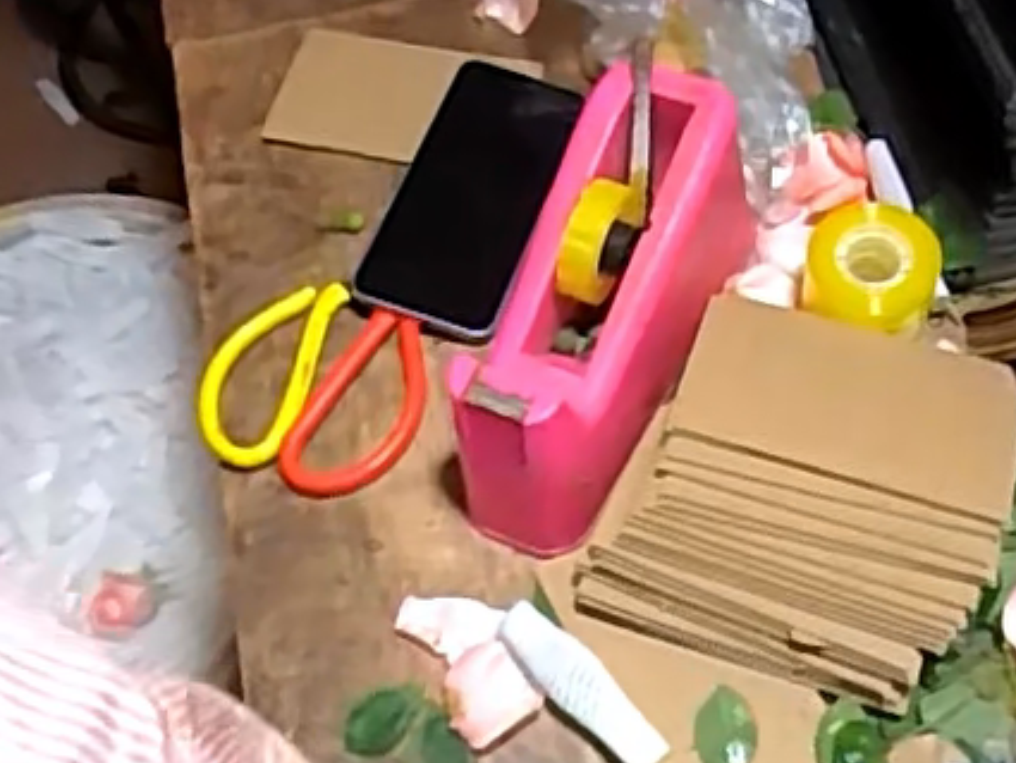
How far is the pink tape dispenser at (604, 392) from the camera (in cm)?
60.5
